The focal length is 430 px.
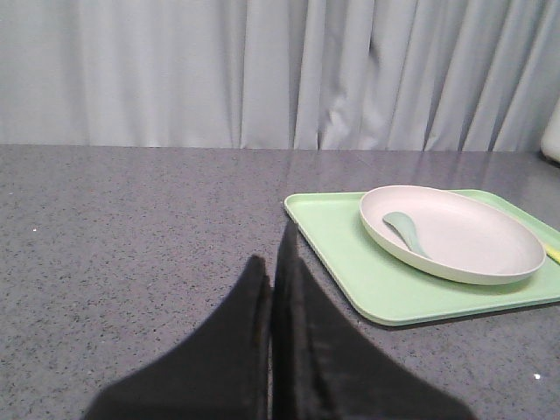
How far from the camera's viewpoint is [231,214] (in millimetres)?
570

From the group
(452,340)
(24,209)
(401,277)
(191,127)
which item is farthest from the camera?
(191,127)

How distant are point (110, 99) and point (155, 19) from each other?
149mm

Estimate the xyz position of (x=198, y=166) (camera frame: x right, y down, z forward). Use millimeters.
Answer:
(-137, -40, 712)

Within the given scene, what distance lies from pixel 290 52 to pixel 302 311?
746mm

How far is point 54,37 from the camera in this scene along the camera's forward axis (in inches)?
25.73

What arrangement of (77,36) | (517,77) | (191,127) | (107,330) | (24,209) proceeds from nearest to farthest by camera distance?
(107,330) < (24,209) < (77,36) < (191,127) < (517,77)

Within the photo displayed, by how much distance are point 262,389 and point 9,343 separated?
1.114 feet

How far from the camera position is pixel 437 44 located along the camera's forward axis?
85.6 cm

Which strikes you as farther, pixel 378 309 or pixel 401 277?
pixel 401 277

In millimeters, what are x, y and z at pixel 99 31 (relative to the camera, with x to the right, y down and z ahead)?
(-281, -247, 669)

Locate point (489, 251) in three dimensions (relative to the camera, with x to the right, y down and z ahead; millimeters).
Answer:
(268, 78, 555)

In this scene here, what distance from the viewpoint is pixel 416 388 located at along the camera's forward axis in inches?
2.48

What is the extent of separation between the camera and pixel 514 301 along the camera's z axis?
452 mm

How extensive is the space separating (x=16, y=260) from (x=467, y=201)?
1.906 feet

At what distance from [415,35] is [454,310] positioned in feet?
1.927

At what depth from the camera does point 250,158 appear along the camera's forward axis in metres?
0.778

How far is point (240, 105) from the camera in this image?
2.588 ft

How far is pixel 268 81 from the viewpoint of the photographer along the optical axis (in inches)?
30.44

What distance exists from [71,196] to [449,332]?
0.476 metres

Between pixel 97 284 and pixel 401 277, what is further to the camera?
pixel 401 277

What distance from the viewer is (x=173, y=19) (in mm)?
694

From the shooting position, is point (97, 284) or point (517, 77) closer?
point (97, 284)
